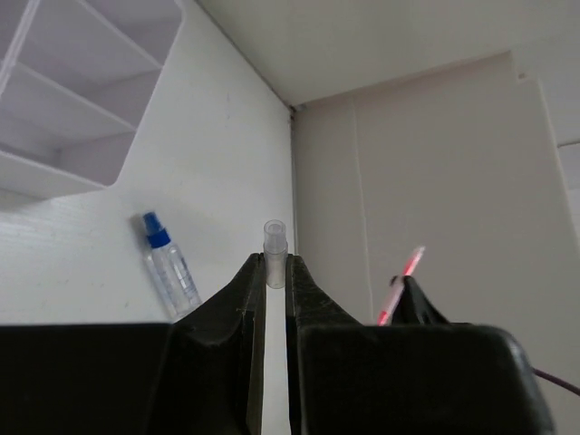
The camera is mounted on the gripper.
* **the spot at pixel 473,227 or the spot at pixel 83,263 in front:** The spot at pixel 83,263.
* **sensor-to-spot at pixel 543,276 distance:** 64.8 centimeters.
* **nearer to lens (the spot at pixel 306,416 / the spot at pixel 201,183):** The spot at pixel 306,416.
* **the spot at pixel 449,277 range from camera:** 71.1 centimeters.
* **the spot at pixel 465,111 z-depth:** 75.0 centimeters.
